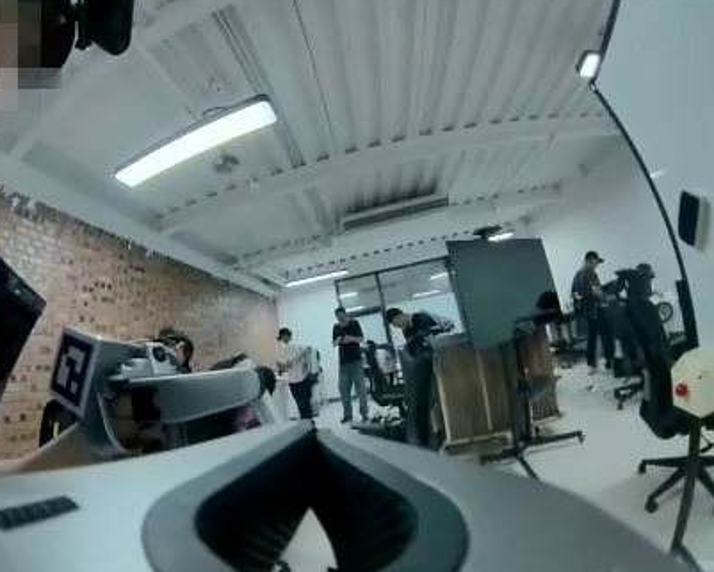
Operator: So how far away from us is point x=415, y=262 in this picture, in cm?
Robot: 464.7 cm
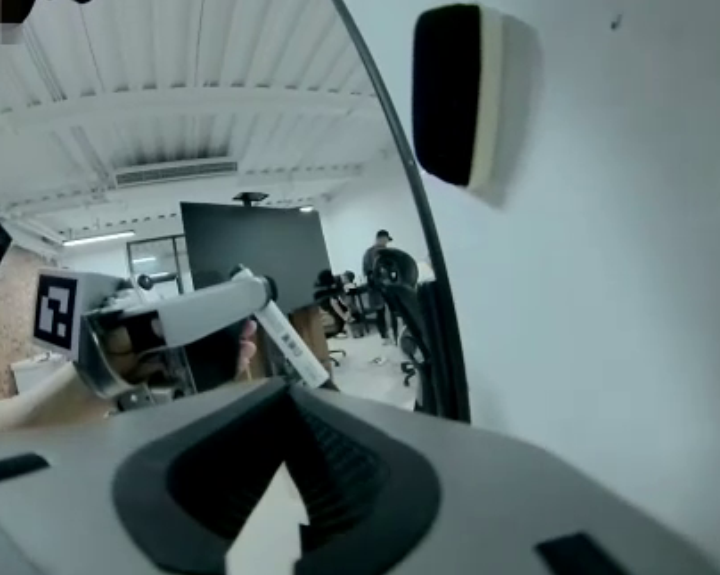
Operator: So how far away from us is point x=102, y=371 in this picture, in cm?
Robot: 13.4 cm
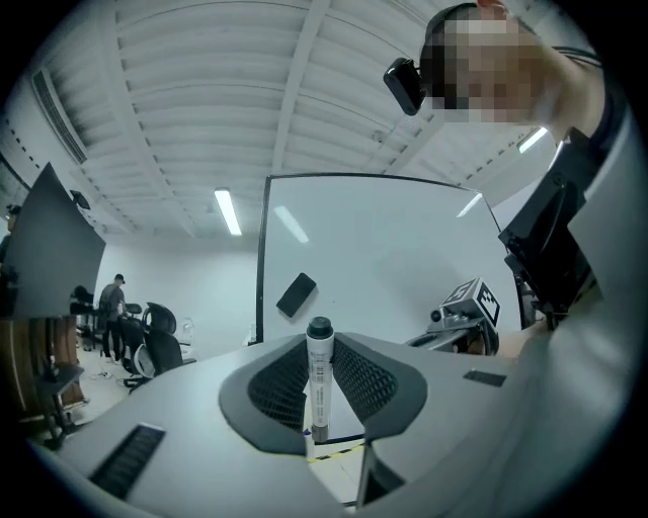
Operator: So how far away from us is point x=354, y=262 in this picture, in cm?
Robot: 44.1 cm
